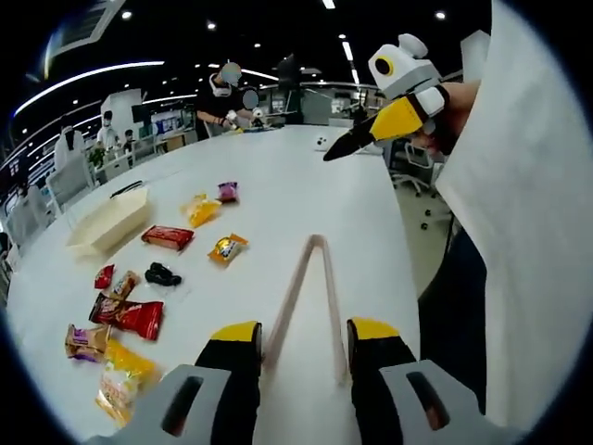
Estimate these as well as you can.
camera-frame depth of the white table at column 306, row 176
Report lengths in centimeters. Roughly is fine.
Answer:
The white table at column 306, row 176 sits about 40 cm away.
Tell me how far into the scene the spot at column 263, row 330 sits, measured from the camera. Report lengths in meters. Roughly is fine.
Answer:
About 0.13 m.
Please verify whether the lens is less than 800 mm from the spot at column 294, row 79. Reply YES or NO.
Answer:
NO
